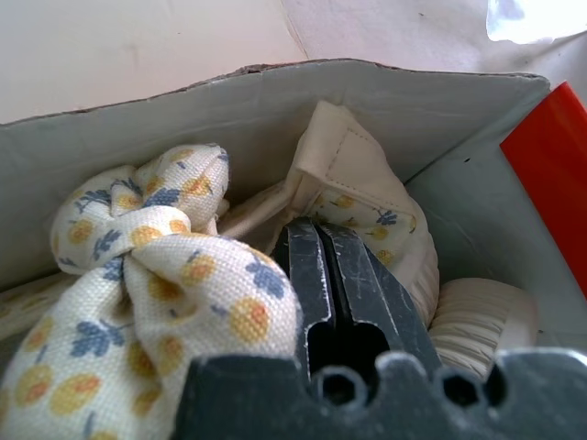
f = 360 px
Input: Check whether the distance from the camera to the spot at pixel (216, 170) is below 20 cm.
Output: Yes.
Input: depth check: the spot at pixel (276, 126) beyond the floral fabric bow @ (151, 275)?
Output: Yes.
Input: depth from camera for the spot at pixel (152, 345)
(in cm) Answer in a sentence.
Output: In camera coordinates, the spot at pixel (152, 345) has a depth of 6 cm.
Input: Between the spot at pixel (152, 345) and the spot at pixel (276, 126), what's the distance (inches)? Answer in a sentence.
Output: A straight line from the spot at pixel (152, 345) to the spot at pixel (276, 126) would be 2 in long.
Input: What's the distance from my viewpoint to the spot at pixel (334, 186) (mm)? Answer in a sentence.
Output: From the viewpoint of this photo, the spot at pixel (334, 186) is 87 mm away.
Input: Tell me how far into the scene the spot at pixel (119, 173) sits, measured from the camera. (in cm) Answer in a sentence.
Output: From the lens, the spot at pixel (119, 173) is about 8 cm away.
